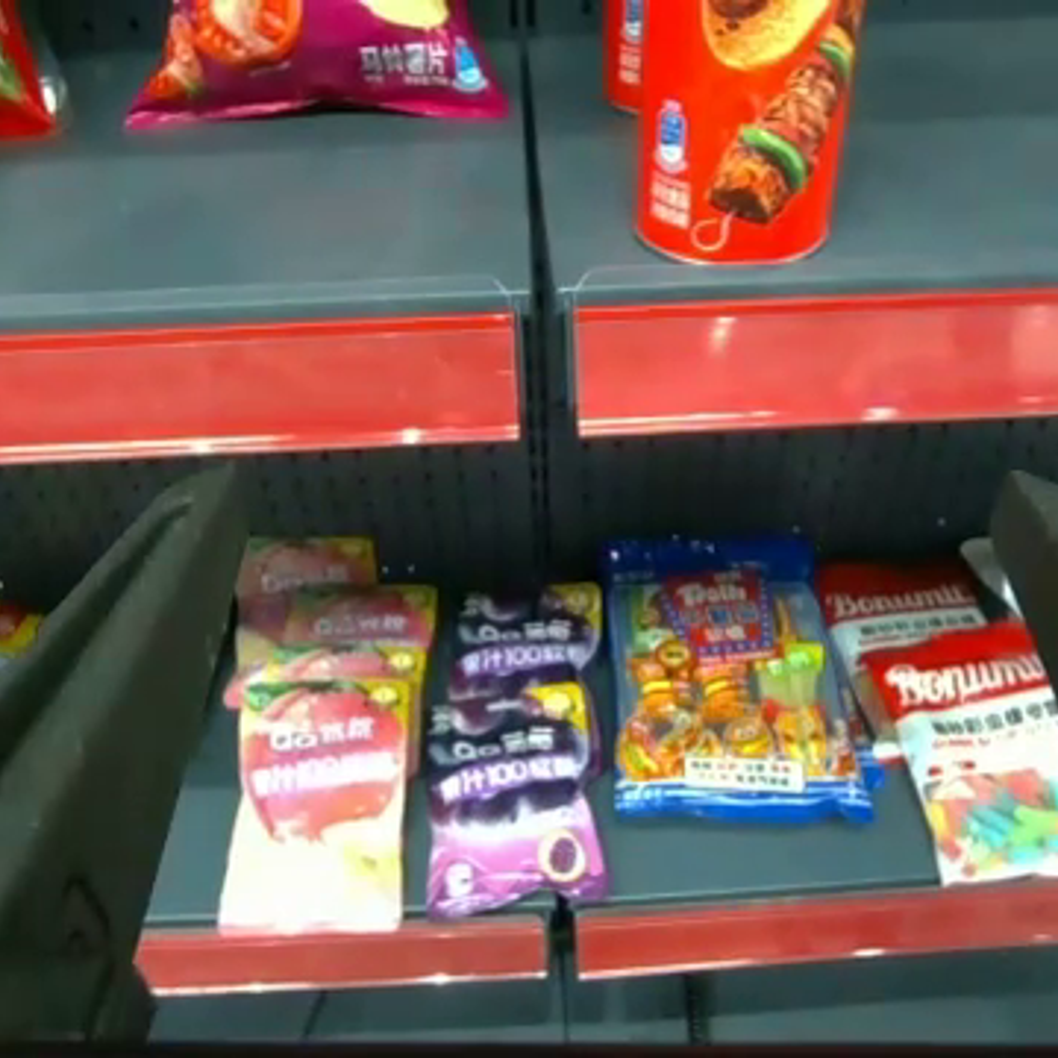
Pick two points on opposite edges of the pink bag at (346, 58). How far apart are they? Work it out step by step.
Real span ≈ 13.8 cm
Opposite edges: (164, 64), (481, 54)
Span in the image = √((481 - 164)² + (64 - 54)²) = 317 px
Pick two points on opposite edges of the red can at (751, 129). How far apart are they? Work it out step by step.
Real span ≈ 6.2 cm
Opposite edges: (639, 123), (841, 135)
Span in the image = √((841 - 639)² + (135 - 123)²) = 202 px
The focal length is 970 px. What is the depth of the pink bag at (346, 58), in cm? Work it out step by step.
Distance from the camera = focal length × real span / span in the image = 970 × 13.8 / 317 = 42.2 cm
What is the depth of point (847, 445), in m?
0.74
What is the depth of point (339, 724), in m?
0.64
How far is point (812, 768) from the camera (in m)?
0.61
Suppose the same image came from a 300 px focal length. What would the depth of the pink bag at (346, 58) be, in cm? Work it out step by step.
Distance from the camera = focal length × real span / span in the image = 300 × 13.8 / 317 = 13.1 cm
